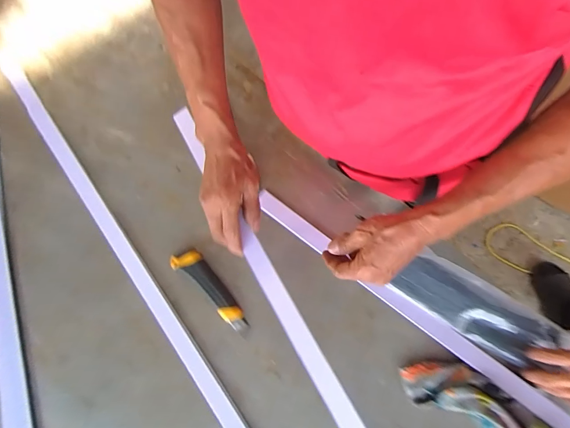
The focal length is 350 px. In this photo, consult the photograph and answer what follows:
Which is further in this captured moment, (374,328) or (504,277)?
(504,277)

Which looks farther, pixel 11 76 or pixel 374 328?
pixel 11 76

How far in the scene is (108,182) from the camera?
59.6 centimetres

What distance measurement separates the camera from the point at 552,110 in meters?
0.31

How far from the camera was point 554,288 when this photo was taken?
114.7cm

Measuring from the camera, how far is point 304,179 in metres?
0.57

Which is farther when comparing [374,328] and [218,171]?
[374,328]

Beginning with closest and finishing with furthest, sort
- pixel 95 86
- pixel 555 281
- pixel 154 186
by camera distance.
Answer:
pixel 154 186
pixel 95 86
pixel 555 281

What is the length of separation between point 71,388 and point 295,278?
1.210 ft

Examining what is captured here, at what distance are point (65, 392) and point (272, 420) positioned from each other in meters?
0.31

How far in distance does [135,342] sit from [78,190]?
263 mm

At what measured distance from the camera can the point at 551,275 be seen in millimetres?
1169

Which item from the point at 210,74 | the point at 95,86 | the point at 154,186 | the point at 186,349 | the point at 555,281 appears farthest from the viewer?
the point at 555,281

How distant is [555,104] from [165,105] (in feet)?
1.85

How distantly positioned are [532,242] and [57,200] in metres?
1.45

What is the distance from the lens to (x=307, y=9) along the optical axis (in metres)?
0.23

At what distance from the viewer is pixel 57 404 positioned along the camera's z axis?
1.779 ft

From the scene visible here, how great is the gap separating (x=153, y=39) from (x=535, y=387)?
83.1 cm

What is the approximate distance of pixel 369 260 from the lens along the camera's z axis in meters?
0.39

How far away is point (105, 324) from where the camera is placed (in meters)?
0.58

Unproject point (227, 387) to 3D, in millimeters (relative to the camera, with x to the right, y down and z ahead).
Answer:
(-82, 254, 518)

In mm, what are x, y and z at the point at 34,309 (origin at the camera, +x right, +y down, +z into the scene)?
(-380, 146, 567)

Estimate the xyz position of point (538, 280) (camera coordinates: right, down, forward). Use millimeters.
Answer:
(918, 241, 1182)
